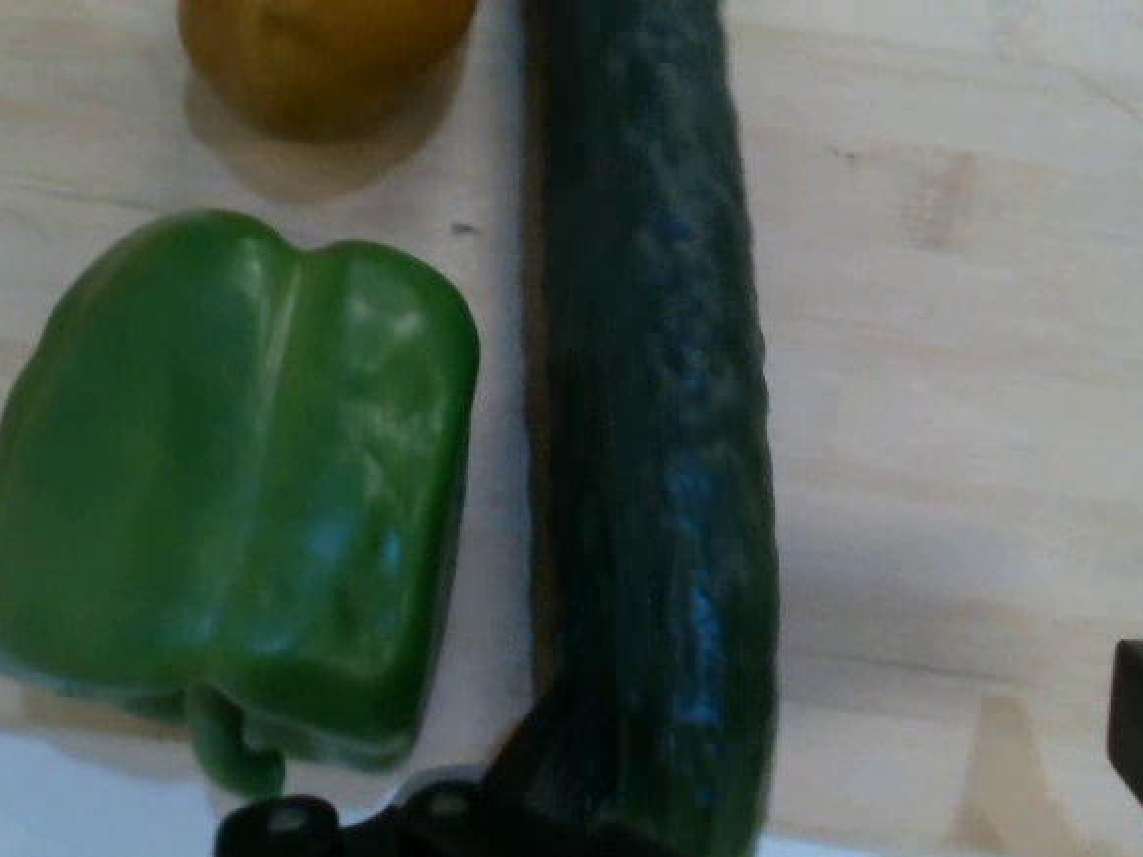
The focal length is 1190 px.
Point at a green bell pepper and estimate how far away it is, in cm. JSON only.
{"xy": [226, 474], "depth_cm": 17.3}
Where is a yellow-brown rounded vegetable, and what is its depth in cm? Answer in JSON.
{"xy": [306, 68], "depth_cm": 21.3}
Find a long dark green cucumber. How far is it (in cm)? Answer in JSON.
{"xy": [662, 495], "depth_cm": 17.9}
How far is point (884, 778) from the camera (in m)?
0.227
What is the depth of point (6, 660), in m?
0.172
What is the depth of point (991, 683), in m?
0.232
